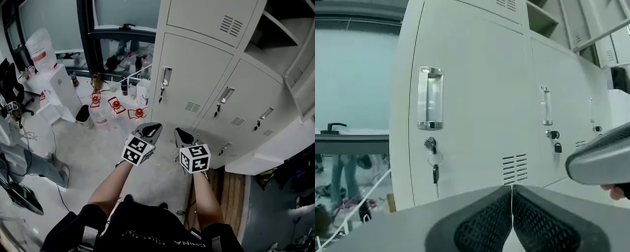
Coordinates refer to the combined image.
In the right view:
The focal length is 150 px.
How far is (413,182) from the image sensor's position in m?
0.25

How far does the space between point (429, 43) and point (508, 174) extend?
0.31 metres

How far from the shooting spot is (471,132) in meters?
0.29

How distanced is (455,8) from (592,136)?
24.96 inches

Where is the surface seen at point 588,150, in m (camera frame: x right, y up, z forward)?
(0.099, -0.024, 0.104)

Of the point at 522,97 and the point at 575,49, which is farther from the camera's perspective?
the point at 575,49

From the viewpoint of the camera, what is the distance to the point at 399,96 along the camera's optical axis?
24.7 cm

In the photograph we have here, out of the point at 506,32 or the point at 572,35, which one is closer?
the point at 506,32

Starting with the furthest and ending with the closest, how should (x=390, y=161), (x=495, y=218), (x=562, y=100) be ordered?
(x=562, y=100) → (x=390, y=161) → (x=495, y=218)

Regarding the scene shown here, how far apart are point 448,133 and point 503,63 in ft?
0.66

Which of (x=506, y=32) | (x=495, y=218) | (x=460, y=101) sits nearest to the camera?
(x=495, y=218)

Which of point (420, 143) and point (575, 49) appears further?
point (575, 49)

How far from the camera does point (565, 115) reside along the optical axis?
40.5 centimetres

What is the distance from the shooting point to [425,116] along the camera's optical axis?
261 millimetres

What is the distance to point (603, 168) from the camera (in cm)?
8.5

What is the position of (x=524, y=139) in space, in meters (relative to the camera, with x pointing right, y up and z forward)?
(0.120, -0.033, 0.336)

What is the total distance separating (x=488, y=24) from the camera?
313mm

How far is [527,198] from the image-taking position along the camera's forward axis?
0.09 metres

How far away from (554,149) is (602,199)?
48.5cm

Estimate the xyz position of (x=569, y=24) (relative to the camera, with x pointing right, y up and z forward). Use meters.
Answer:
(0.390, 0.437, 0.462)

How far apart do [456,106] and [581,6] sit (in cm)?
62.1

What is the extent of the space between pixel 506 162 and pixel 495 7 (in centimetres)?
39.2

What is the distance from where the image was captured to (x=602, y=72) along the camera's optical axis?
0.57m
